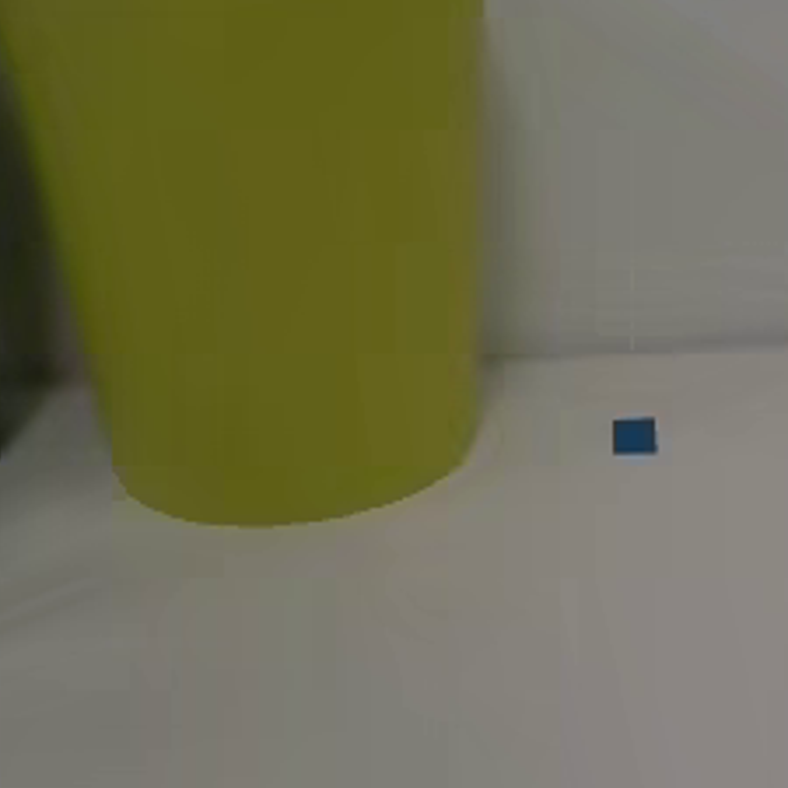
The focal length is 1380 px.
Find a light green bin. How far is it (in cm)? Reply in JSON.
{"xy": [267, 208], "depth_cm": 49.1}
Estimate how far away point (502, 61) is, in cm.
65.1
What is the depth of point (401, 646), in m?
0.456
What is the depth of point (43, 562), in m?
0.528
